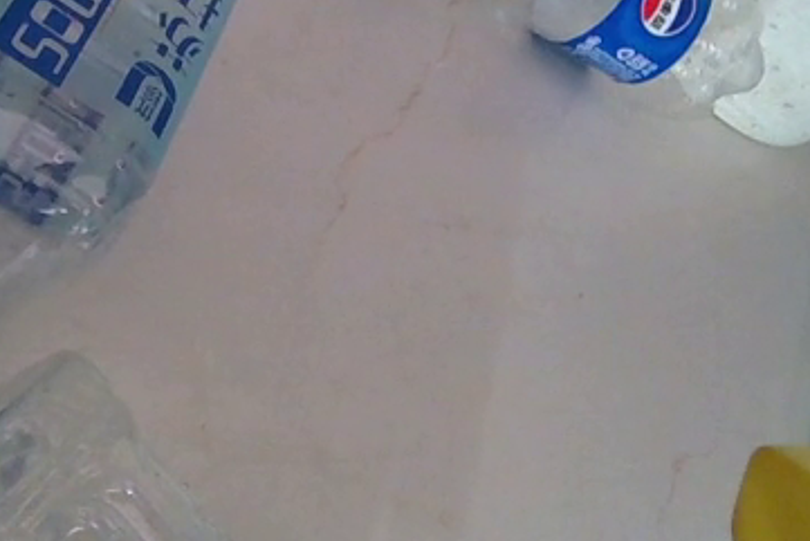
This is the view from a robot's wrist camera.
Q: For someone facing the lens head-on, which arm, right or left, would have to reach across their body to touch the blue-and-white label at [651, 28]?
A: right
Q: Should a centred tool travel towards or away from the left side of the frame to grab the blue-and-white label at [651, 28]?
A: away from
